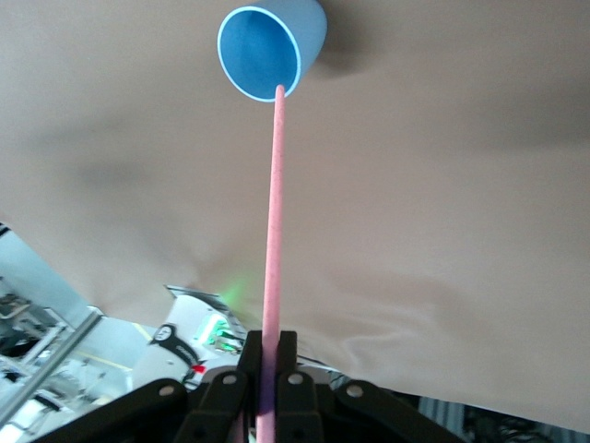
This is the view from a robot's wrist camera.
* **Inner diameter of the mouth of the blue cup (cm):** 7.0
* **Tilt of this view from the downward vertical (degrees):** 49
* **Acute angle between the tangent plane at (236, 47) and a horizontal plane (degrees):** 85
